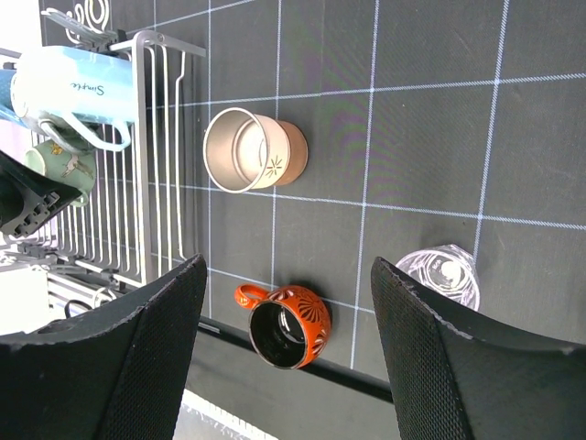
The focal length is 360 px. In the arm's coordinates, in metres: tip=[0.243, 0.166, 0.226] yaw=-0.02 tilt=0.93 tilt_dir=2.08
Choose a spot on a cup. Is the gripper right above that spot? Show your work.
Cup: at (253, 151)
Where the gripper would land: (422, 218)
Error right in the picture ≈ -0.178 m
Error up in the picture ≈ 0.064 m
Picture right, in the arm's axes = (cos(yaw), sin(yaw)) = (cos(-0.02), sin(-0.02)) = (1.000, -0.020)
Picture up, in the arm's axes = (-sin(yaw), cos(yaw)) = (0.020, 1.000)
Move = error right × picture right + error up × picture up = -0.178 × (1.000, -0.020) + 0.064 × (0.020, 1.000) = (-0.177, 0.068) m
Target = tip + move = (0.243, 0.166) + (-0.177, 0.068) = (0.066, 0.234) m
Length of the move = √((-0.177)² + 0.068²) = 0.190 m
Lined up (within 0.02 m)? 0.190 ≥ 0.02, so no
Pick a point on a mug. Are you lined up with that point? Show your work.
Mug: at (296, 312)
Where the gripper would land: (422, 218)
Error right in the picture ≈ -0.100 m
Error up in the picture ≈ -0.093 m
Picture right, in the arm's axes = (cos(yaw), sin(yaw)) = (cos(-0.02), sin(-0.02)) = (1.000, -0.020)
Picture up, in the arm's axes = (-sin(yaw), cos(yaw)) = (0.020, 1.000)
Move = error right × picture right + error up × picture up = -0.100 × (1.000, -0.020) + (-0.093) × (0.020, 1.000) = (-0.102, -0.091) m
Target = tip + move = (0.243, 0.166) + (-0.102, -0.091) = (0.141, 0.075) m
Length of the move = √((-0.102)² + (-0.091)²) = 0.137 m
Lined up (within 0.02 m)? 0.137 ≥ 0.02, so no
